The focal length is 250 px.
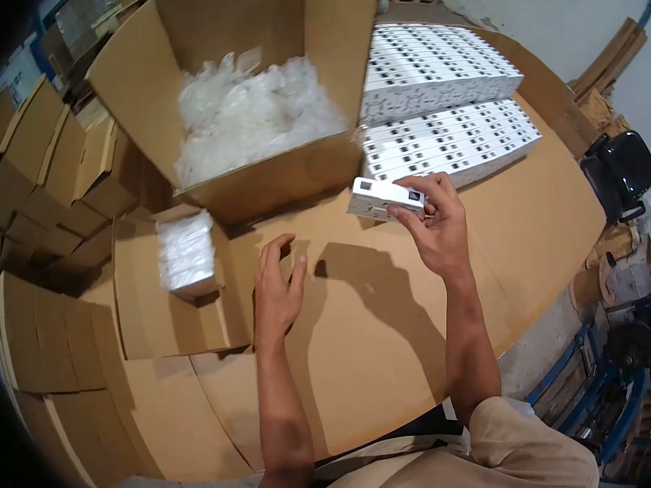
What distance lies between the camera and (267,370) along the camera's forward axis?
1.002 ft

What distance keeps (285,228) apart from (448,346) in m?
0.335

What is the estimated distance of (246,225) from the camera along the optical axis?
44.7 centimetres

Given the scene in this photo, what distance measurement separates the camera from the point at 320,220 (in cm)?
46.1

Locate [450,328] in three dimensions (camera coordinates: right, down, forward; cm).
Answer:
(17.2, 12.3, 30.7)

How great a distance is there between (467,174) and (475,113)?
0.172 metres

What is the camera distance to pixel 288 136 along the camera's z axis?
0.377 meters

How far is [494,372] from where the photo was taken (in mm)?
264

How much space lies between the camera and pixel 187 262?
1.061 ft

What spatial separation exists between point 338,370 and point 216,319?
8.80 inches

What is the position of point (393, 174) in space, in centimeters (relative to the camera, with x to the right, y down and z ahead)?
(11.0, -11.4, 38.7)

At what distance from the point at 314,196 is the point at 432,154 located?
0.760ft

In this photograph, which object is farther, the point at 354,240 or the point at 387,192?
the point at 354,240

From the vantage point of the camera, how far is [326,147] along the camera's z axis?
1.147ft

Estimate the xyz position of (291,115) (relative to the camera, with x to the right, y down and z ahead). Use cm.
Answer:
(-7.5, -26.0, 45.9)

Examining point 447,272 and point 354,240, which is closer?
point 447,272

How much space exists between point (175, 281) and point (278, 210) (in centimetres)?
22.6

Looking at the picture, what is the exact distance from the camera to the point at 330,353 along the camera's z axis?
0.376 m

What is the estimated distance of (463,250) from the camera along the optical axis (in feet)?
0.849

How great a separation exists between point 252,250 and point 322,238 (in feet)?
0.419
